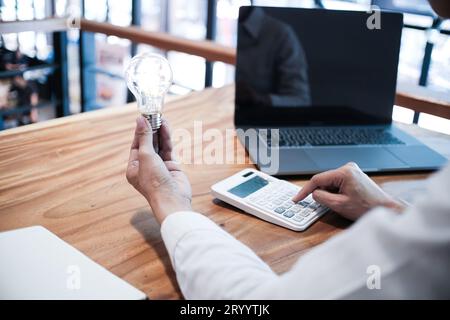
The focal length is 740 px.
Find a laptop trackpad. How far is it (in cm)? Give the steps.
Position in the image: (355, 156)
Opposite edges: (308, 155), (408, 166)
Apparent size = √((408 - 308)² + (166 - 155)²) = 101 px
True size ≈ 17.1 cm
Depth = focal length × true size / apparent size = 740 × 17.1 / 101 = 125.3 cm
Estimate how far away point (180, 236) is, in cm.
90.9
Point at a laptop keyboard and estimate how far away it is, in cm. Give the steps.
Position in the image: (334, 137)
Opposite edges: (267, 139), (403, 142)
Apparent size = √((403 - 267)² + (142 - 139)²) = 136 px
True size ≈ 24.6 cm
Depth = focal length × true size / apparent size = 740 × 24.6 / 136 = 133.9 cm
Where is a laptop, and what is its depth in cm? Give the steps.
Position in the image: (322, 92)
Opposite edges: (238, 30), (436, 168)
Apparent size = √((436 - 238)² + (168 - 30)²) = 241 px
True size ≈ 44.3 cm
Depth = focal length × true size / apparent size = 740 × 44.3 / 241 = 136.0 cm
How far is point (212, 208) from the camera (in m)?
1.08
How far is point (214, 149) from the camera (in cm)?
127.6
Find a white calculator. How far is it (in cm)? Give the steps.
Position in the image: (268, 199)
Opposite edges: (218, 182), (319, 217)
Apparent size = √((319 - 218)² + (217 - 182)²) = 107 px
True size ≈ 15.7 cm
Depth = focal length × true size / apparent size = 740 × 15.7 / 107 = 108.6 cm
